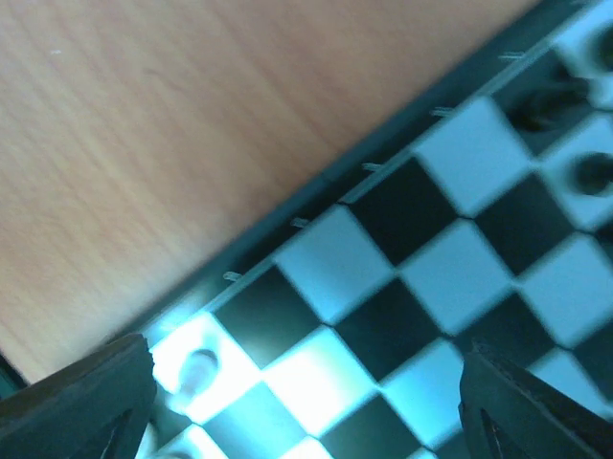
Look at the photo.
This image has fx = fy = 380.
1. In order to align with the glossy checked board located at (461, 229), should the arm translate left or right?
right
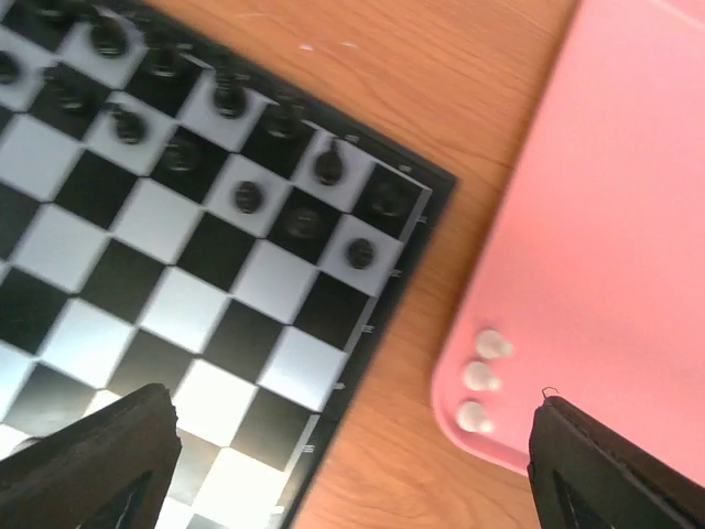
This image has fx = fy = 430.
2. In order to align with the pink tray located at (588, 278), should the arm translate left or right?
right
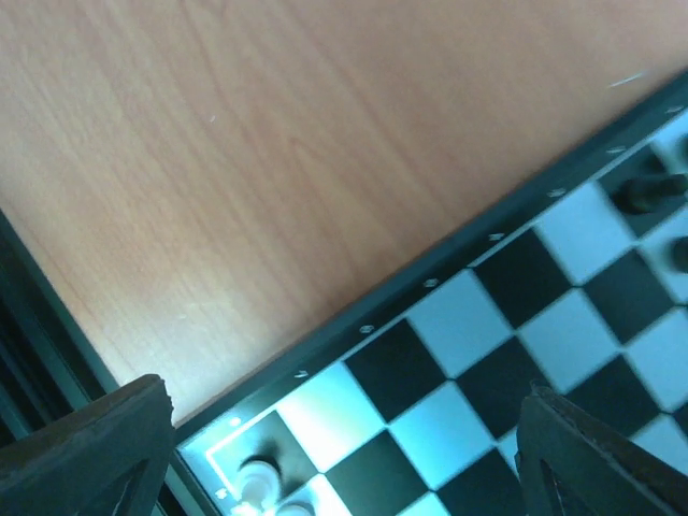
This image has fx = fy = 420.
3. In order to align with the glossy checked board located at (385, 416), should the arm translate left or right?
right
